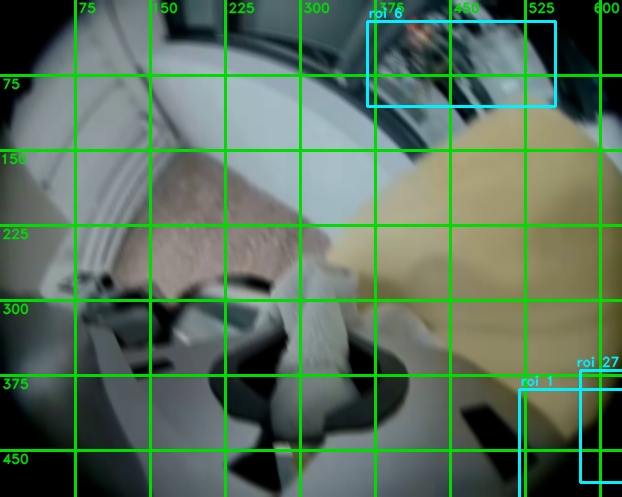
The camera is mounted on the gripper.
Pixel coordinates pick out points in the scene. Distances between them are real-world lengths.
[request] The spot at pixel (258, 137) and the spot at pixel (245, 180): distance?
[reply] 0.78m
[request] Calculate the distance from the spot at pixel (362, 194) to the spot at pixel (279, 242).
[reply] 1.00m
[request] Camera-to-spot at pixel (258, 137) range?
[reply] 0.75m
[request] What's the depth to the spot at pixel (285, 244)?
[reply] 1.54m
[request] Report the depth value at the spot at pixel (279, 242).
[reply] 1.52m
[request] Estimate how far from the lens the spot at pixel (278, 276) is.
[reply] 1.51m
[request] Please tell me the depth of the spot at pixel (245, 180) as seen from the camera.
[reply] 1.43m
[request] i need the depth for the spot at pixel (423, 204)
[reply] 0.21m
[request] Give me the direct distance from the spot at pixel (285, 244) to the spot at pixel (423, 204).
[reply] 1.40m
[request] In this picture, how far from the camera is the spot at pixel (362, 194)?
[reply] 0.78m
